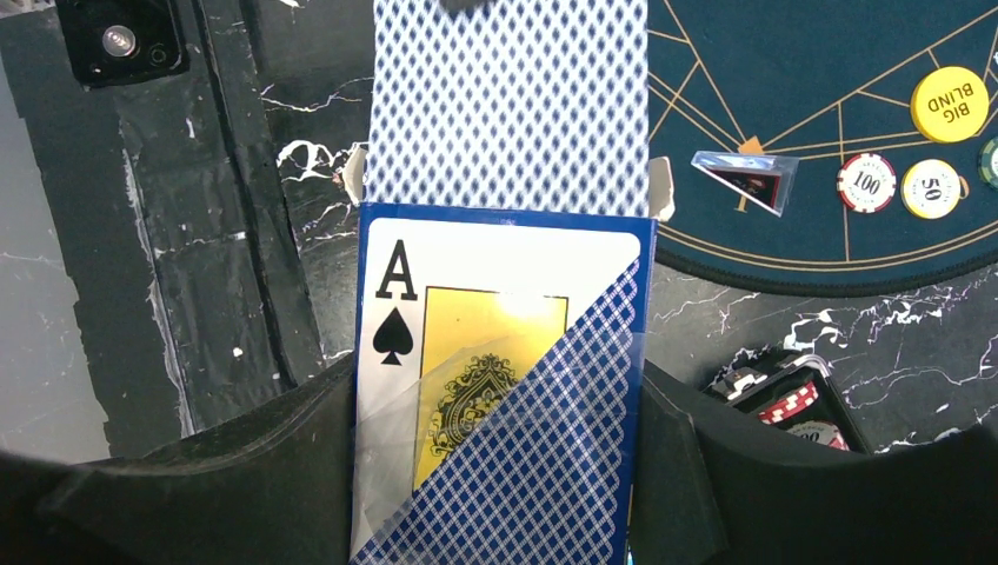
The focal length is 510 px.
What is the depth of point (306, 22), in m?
0.34
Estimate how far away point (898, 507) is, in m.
0.04
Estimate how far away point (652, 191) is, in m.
0.11
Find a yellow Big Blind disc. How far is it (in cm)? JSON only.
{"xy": [951, 91], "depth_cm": 34.2}
